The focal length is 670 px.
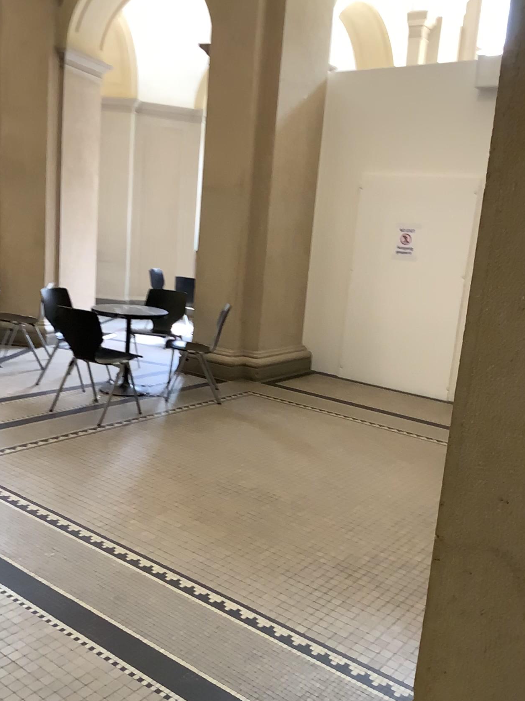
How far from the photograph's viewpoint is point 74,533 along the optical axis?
312 cm

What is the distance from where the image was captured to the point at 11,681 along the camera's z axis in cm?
210

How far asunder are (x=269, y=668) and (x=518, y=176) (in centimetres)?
193

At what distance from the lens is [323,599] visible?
2.74 m

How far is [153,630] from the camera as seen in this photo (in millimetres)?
2428

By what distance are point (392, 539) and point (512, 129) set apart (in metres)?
2.78

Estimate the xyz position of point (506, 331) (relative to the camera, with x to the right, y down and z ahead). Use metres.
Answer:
(0.33, -0.03, 0.92)

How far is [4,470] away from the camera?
382cm

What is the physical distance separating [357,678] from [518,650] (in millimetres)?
1482

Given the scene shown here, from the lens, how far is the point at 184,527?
3299 mm

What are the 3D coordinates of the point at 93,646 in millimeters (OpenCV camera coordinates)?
(-586, 1026, 2311)

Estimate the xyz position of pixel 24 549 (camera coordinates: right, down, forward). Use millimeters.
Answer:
(-1052, 875, 2936)

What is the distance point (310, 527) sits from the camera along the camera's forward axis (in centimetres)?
342

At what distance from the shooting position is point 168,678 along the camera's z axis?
219 cm

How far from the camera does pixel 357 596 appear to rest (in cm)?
279

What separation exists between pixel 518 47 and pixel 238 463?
3587 mm

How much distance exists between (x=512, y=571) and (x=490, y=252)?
445 millimetres

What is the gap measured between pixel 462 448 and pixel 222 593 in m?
1.99
